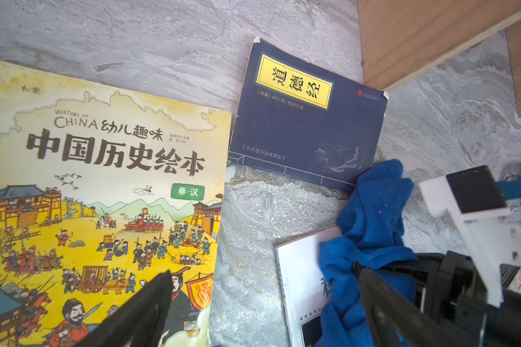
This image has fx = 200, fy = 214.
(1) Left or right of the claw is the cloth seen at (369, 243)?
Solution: right
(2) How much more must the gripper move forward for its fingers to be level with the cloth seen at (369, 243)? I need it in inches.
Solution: 3.6 inches
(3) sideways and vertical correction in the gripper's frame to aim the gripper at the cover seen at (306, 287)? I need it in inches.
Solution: 1.8 inches to the right, 4.9 inches down
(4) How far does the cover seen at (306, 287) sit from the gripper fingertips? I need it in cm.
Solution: 15.5 centimetres
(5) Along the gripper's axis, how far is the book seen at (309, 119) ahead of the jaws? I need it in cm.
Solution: 17.1 centimetres
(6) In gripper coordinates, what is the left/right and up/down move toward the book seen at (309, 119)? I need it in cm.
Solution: 5.2 centimetres to the right, 3.3 centimetres up
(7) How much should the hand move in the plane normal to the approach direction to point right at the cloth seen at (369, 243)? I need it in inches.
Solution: 4.4 inches to the right, 2.8 inches down
